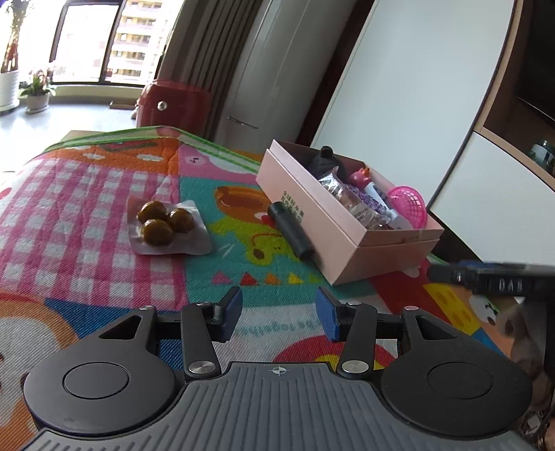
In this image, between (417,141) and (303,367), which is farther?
(417,141)

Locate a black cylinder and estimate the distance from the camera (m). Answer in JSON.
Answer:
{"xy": [290, 229], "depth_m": 0.276}

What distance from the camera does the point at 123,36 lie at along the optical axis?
1.816 metres

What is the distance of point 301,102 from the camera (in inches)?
38.13

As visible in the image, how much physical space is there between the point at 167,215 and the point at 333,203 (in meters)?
0.156

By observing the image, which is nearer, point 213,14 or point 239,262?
point 239,262

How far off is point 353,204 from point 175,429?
251 millimetres

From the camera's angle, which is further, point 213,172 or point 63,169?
point 213,172

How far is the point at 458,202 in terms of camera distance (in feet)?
1.411

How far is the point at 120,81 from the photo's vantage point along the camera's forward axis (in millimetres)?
2129

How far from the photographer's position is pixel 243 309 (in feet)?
0.624

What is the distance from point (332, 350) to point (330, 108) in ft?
2.401

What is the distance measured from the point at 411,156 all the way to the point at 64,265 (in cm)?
61.8

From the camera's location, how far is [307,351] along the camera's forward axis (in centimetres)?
17.7

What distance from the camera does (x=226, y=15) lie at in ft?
2.676

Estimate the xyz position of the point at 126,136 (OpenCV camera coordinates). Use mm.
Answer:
(-243, -145, 353)

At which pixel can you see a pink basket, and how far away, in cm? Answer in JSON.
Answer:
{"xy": [407, 204], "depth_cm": 34.7}

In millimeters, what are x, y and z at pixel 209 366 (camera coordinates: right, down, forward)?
(-18, 38, 61)

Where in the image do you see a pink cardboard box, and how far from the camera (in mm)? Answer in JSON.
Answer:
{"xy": [323, 222], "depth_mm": 256}

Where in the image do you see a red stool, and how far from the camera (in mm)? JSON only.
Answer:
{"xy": [173, 102], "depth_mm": 725}

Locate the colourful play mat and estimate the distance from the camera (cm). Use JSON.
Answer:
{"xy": [87, 194], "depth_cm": 21.6}

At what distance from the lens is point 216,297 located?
0.622ft
